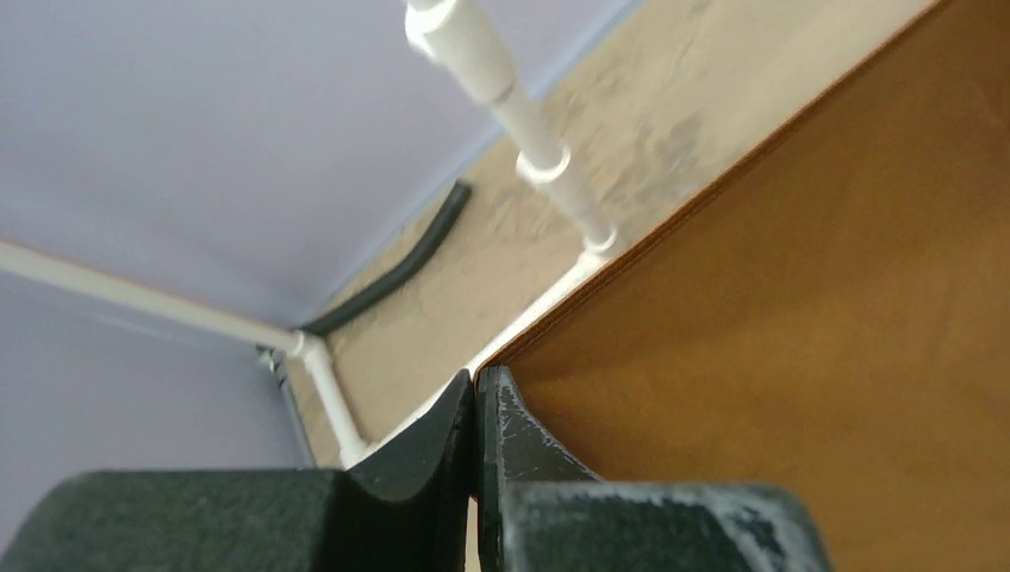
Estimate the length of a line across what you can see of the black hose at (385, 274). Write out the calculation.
Physical size ≈ 26.9 cm
Edges: (320, 335), (469, 196)
Size in the image = √((469 − 320)² + (335 − 196)²) = 204 px
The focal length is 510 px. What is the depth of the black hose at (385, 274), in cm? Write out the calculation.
Distance = focal length × physical size ÷ size in the image = 510 × 26.9 ÷ 204 = 67.2 cm
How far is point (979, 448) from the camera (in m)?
0.222
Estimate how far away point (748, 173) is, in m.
0.196
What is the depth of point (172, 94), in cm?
48.5
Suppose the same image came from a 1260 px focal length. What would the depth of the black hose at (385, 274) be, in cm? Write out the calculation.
Distance = focal length × physical size ÷ size in the image = 1260 × 26.9 ÷ 204 = 166.1 cm
